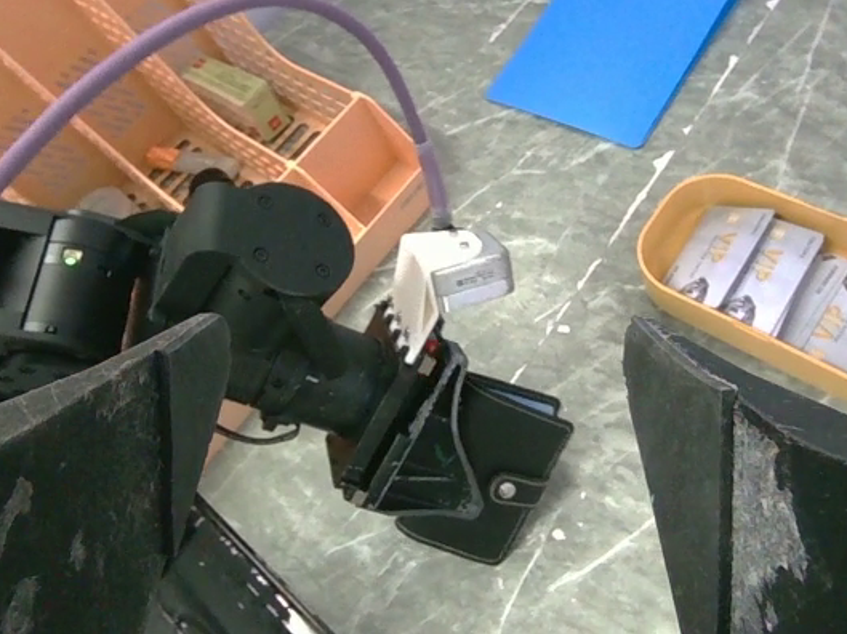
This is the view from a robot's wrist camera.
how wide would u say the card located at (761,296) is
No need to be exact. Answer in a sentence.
The breadth of the card located at (761,296) is about 3 centimeters.
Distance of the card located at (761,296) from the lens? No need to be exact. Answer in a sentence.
Seen from the camera, the card located at (761,296) lies at a depth of 45 centimeters.
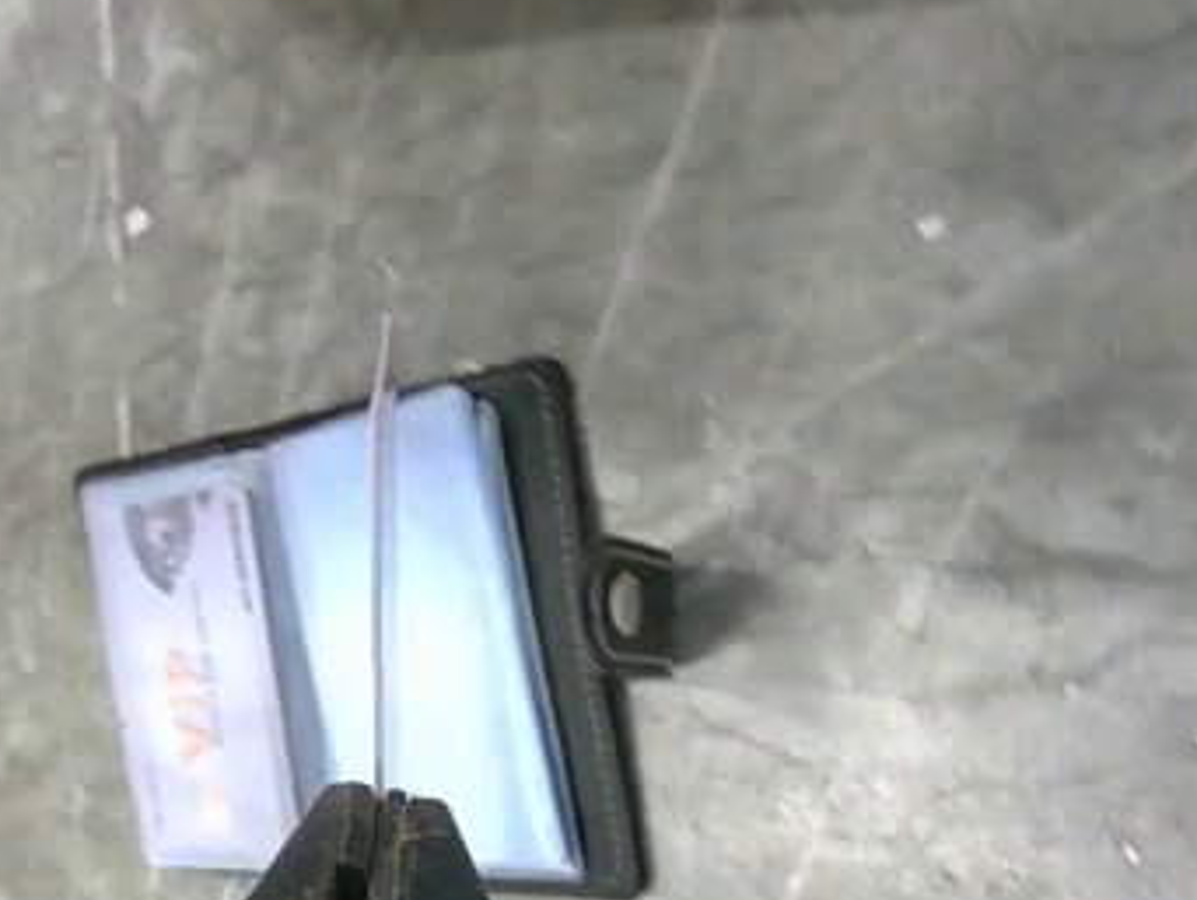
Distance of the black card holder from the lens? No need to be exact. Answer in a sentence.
Seen from the camera, the black card holder lies at a depth of 28 centimeters.
